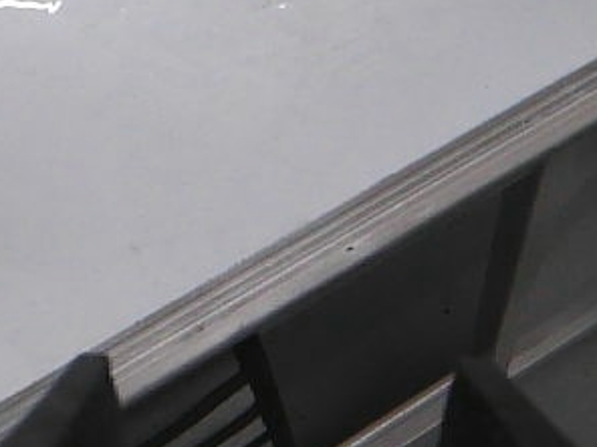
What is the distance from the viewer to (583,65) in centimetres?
30.9

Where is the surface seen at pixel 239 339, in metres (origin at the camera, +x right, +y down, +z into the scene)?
(-0.017, 0.033, 0.290)

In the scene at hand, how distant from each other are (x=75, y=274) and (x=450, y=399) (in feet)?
0.57

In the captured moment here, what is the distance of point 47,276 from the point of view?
26.4 cm

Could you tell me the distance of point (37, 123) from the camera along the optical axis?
0.25 metres

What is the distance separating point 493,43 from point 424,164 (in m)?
0.04

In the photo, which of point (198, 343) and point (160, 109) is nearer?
point (160, 109)

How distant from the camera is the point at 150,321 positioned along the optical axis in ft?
0.92

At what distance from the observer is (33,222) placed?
0.26 m

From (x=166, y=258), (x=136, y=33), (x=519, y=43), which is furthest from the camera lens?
(x=519, y=43)

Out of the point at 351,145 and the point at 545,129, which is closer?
the point at 351,145

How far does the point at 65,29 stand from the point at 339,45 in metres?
0.08

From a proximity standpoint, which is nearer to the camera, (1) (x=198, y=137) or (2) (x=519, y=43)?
(1) (x=198, y=137)

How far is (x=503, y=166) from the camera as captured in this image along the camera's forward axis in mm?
308

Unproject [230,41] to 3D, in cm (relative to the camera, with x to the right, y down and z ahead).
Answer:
(-1.8, -4.9, 26.5)

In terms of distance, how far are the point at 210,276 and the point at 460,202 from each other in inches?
3.19

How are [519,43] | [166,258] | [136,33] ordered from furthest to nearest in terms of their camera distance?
[519,43] > [166,258] > [136,33]

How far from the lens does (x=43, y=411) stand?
9.6 cm

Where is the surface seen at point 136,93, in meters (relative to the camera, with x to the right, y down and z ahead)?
(-0.043, -0.034, 0.260)

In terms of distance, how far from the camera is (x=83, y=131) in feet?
0.84

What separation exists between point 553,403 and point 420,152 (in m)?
0.88

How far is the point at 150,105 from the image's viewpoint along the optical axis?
0.26 m

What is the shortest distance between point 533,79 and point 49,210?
0.492 feet
